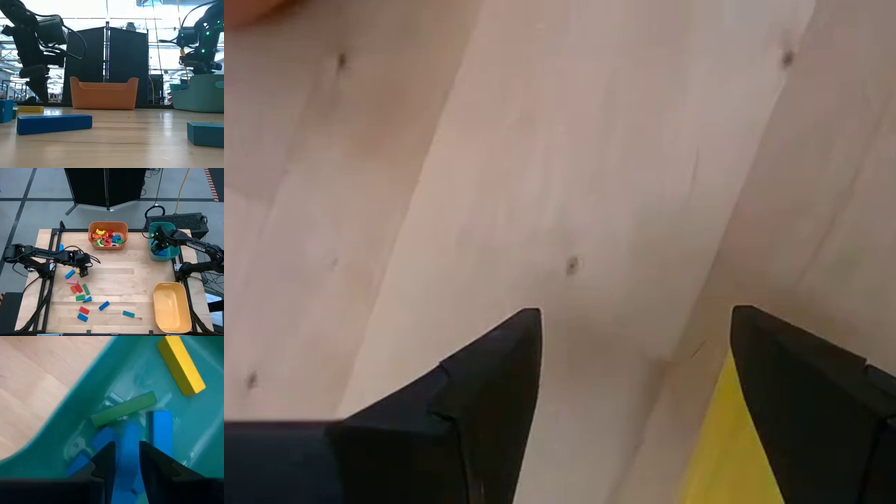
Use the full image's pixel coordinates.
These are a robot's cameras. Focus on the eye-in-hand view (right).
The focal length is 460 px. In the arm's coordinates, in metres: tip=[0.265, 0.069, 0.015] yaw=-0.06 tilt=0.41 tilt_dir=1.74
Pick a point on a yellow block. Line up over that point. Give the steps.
Yellow block: pixel (727, 447)
Spot straight below the gripper: (636, 325)
Offset right in the picture ≈ 0.026 m
Offset up in the picture ≈ -0.034 m
Picture right, in the arm's axes = (cos(yaw), sin(yaw)) = (cos(-0.06), sin(-0.06)) = (0.998, -0.060)
Picture up, in the arm's axes = (-sin(yaw), cos(yaw)) = (0.060, 0.998)
Move = offset right × picture right + offset up × picture up = 0.026 × (0.998, -0.060) + (-0.034) × (0.060, 0.998) = (0.024, -0.035) m
New position = tip + move = (0.265, 0.069) + (0.024, -0.035) = (0.289, 0.034) m
Distance to move = √(0.024² + (-0.035)²) = 0.042 m
Lined up already (within 0.02 m)? 0.042 ≥ 0.02, so no
